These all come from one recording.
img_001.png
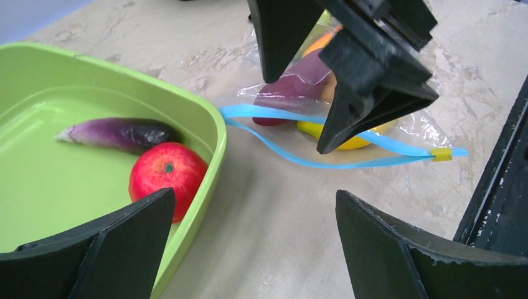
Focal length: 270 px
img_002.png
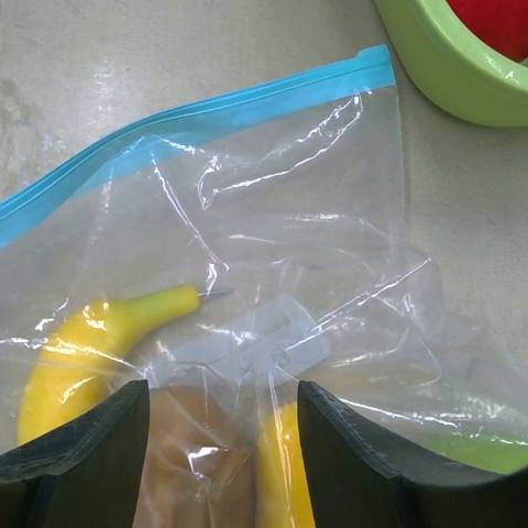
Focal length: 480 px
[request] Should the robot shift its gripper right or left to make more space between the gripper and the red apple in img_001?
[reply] Right.
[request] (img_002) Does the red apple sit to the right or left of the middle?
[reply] Right.
